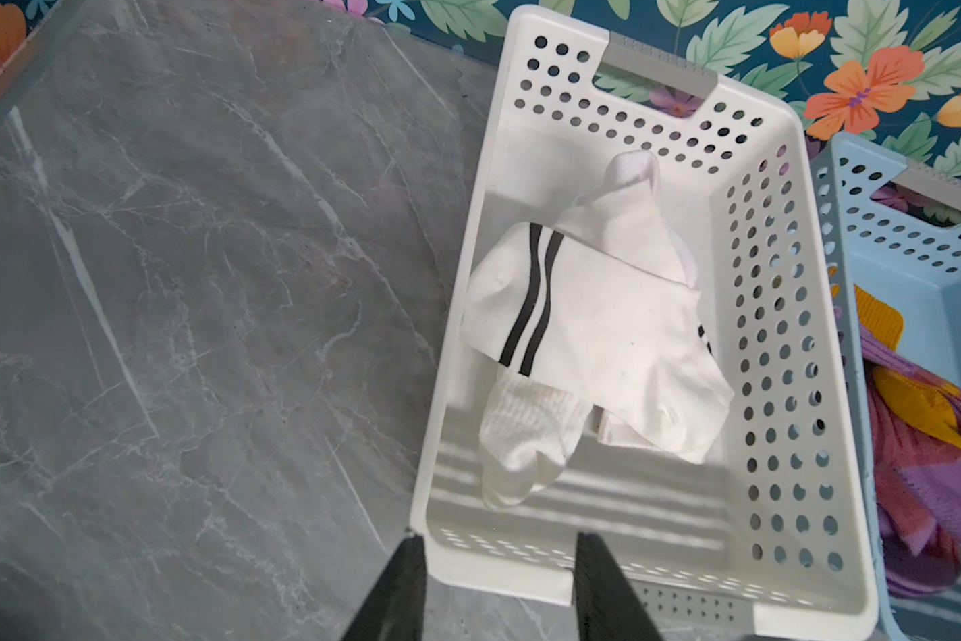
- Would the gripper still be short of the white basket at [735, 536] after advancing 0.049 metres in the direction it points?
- yes
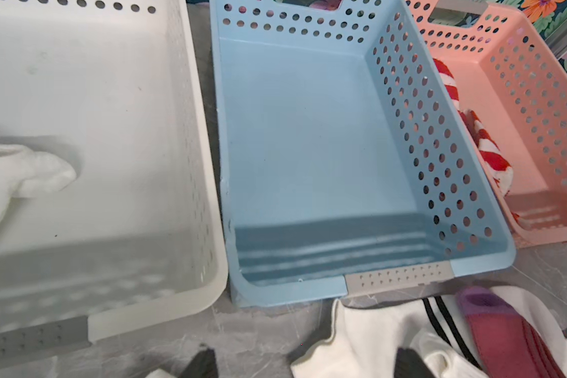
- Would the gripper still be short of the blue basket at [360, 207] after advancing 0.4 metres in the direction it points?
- no
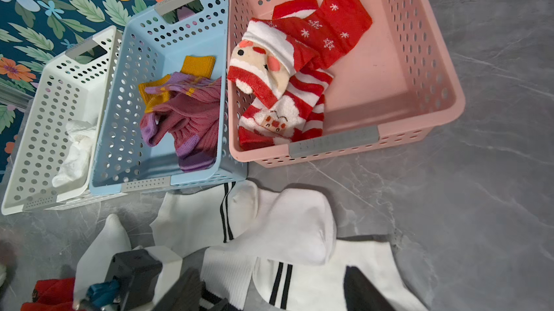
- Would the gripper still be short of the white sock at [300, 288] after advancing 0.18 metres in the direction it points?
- no
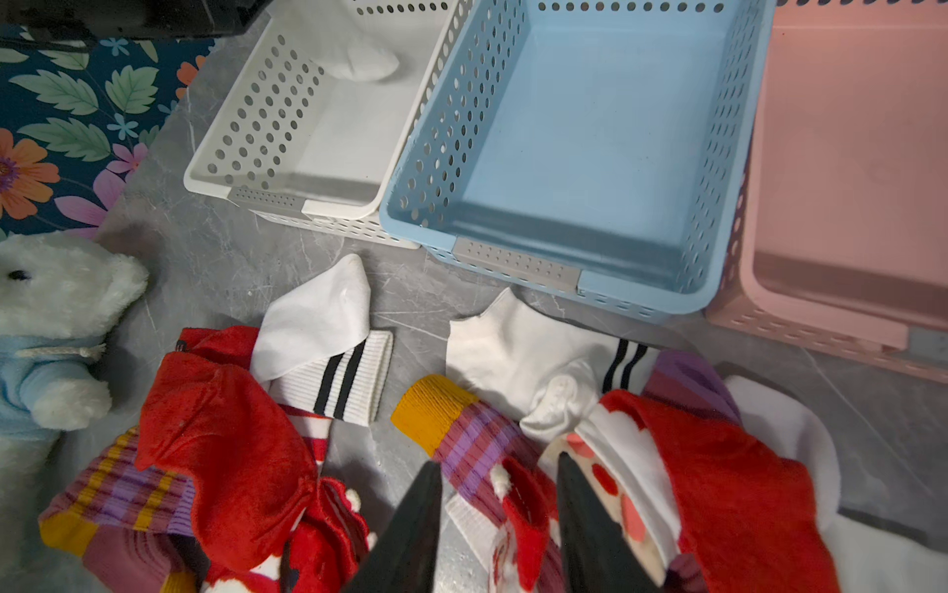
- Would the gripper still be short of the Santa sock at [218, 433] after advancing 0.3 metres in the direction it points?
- no
